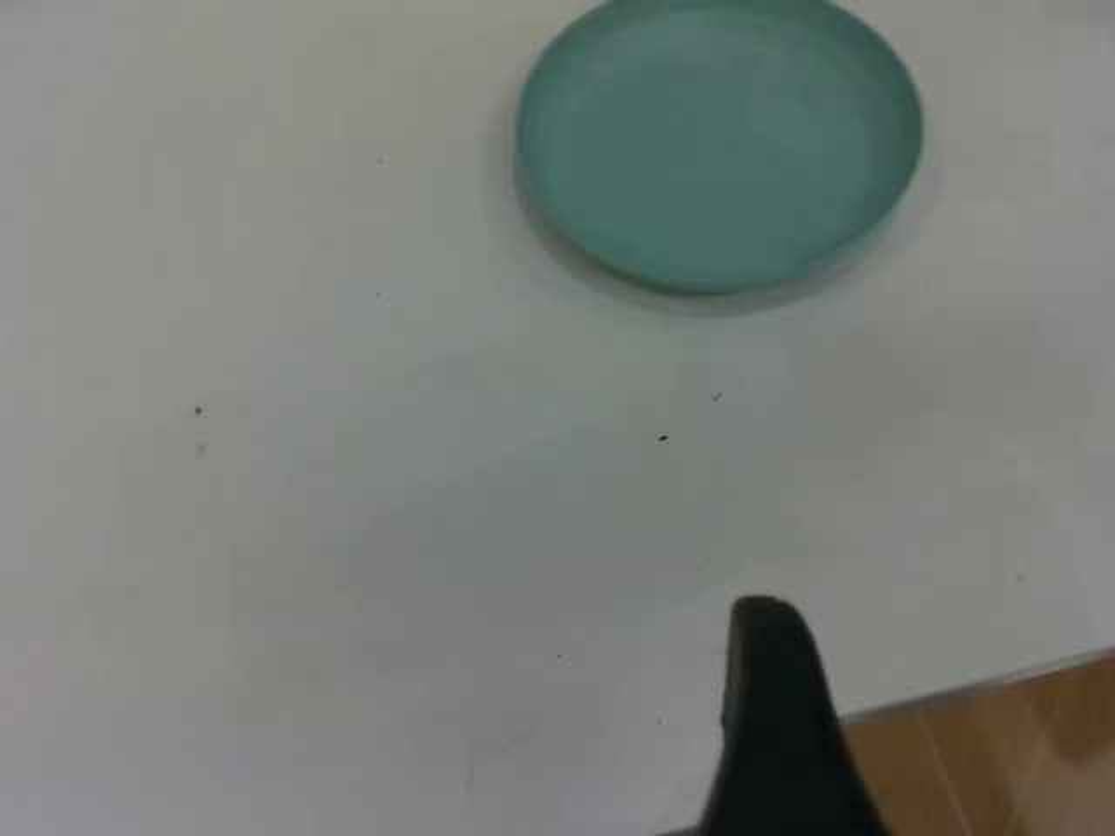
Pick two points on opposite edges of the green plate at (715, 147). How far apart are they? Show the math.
True size: about 19.4 cm
Opposite edges: (518, 146), (920, 146)
Apparent size = 920 - 518 = 402 px
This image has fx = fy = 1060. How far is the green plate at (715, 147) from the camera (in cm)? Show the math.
Distance from the camera = focal length * true size / apparent size = 1060 * 19.4 / 402 = 51.2 cm
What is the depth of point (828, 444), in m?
0.465
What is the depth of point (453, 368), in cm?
49.0
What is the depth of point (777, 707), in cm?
10.0
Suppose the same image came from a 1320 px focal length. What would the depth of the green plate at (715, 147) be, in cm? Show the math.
Distance from the camera = focal length * true size / apparent size = 1320 * 19.4 / 402 = 63.7 cm
